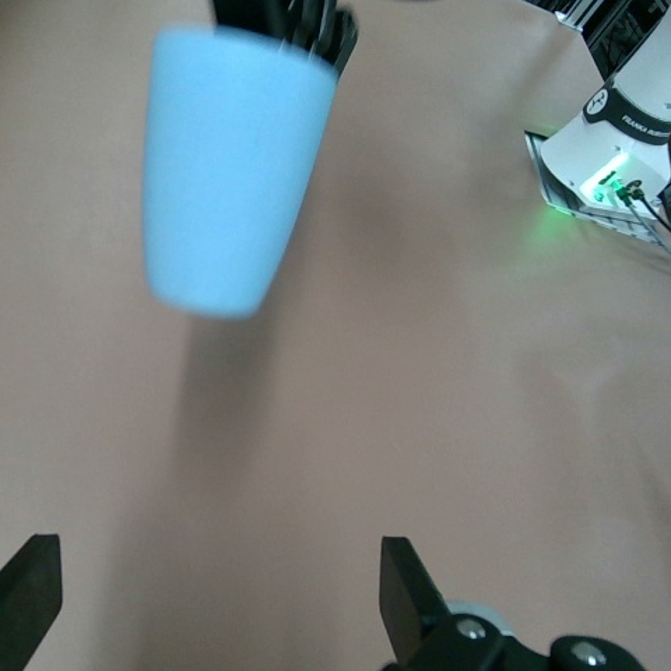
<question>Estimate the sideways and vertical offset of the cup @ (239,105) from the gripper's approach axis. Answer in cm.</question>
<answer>Shift 0.4 cm right and 14.6 cm up.</answer>
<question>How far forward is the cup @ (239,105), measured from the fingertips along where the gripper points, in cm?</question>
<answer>Close to 4.8 cm.</answer>
